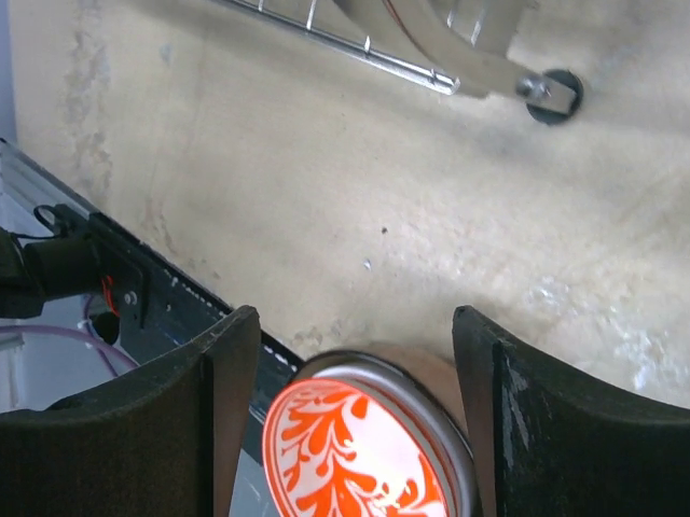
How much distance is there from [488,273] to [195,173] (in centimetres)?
26.0

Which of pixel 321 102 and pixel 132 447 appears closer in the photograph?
pixel 132 447

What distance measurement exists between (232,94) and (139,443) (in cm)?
32.0

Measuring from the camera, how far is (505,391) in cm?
9.6

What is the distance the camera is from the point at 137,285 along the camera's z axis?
470 mm

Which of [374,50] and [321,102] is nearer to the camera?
[374,50]

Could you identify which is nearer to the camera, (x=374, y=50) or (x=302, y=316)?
(x=374, y=50)

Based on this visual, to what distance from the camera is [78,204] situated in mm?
543

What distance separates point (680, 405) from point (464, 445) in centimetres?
9.9

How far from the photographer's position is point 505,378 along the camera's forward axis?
0.096m

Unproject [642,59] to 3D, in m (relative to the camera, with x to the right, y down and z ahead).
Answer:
(0.122, -0.081, 0.187)

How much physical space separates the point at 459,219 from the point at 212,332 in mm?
169

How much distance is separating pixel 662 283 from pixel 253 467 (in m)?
0.348

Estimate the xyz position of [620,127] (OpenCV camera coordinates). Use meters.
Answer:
(0.118, -0.056, 0.196)

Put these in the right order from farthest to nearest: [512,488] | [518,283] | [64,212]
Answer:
1. [64,212]
2. [518,283]
3. [512,488]

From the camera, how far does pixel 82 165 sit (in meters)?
0.524

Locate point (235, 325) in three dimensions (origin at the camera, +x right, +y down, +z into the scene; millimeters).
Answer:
(-28, 17, 121)

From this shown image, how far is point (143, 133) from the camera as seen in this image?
434mm

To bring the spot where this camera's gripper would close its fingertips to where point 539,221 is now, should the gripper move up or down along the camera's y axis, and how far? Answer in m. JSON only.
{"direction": "up", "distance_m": 0.036}

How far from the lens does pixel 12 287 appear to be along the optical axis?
1.396ft

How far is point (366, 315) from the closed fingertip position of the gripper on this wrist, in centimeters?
15.7

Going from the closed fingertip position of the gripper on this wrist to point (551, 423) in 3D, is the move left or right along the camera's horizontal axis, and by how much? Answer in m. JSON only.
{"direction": "right", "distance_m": 0.029}

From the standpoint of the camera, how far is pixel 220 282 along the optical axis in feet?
1.311

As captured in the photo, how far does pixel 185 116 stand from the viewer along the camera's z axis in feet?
1.272

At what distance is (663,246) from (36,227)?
2.300ft

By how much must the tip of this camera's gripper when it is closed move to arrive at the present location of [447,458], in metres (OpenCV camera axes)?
(0.040, 0.068, 0.048)

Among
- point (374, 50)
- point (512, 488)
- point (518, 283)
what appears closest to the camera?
point (512, 488)
